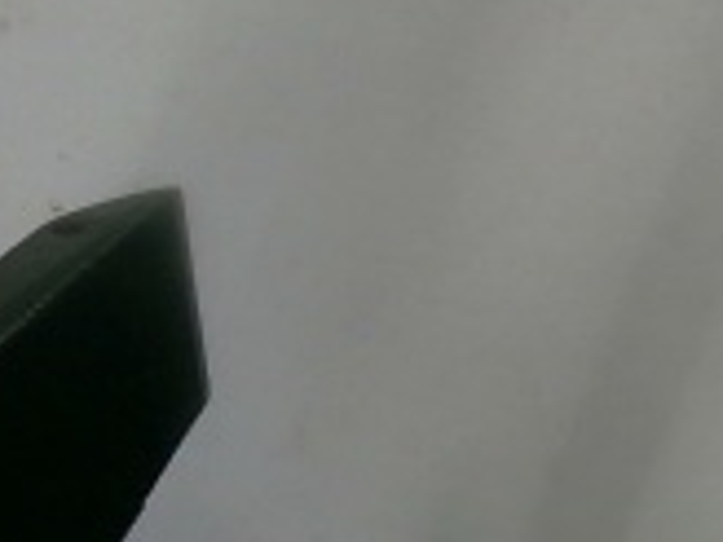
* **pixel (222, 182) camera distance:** 21cm
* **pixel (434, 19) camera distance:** 20cm
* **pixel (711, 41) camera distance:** 19cm
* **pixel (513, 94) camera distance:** 20cm
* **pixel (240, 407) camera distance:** 21cm
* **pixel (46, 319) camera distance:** 8cm
